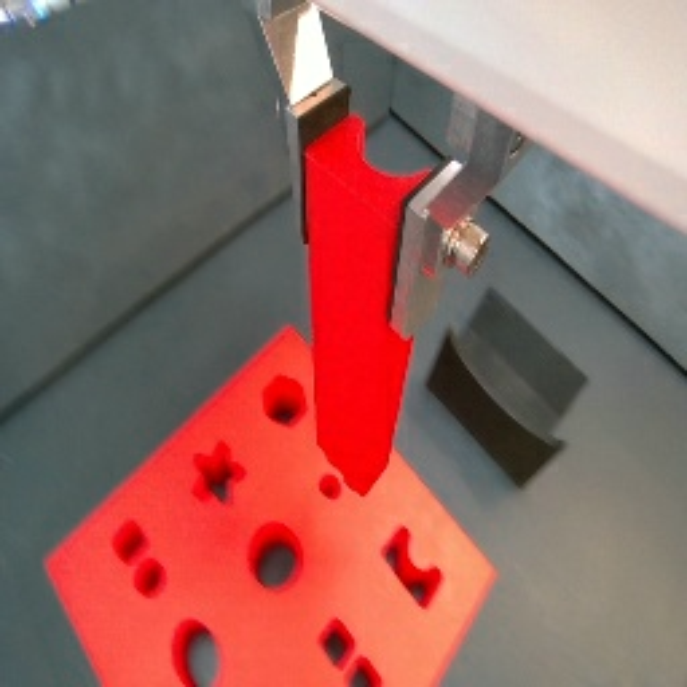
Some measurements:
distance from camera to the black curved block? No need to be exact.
I'd estimate 17 inches.
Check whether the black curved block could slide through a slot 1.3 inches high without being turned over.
No
